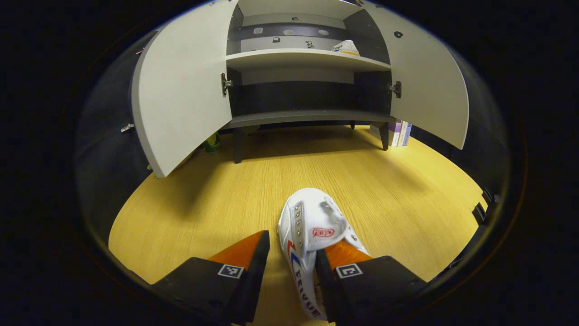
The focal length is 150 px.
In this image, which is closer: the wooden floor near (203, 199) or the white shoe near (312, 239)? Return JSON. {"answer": "white shoe"}
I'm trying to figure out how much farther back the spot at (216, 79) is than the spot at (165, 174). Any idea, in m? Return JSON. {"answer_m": 0.104}
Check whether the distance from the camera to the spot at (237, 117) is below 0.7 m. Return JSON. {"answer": true}
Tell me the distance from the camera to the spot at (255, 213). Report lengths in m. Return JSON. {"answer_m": 0.232}
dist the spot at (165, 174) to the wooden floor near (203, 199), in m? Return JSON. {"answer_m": 0.183}
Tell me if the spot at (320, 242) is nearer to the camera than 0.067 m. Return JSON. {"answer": false}
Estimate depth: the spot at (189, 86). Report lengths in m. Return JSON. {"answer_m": 0.134}
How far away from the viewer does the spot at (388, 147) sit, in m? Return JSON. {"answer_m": 0.418}
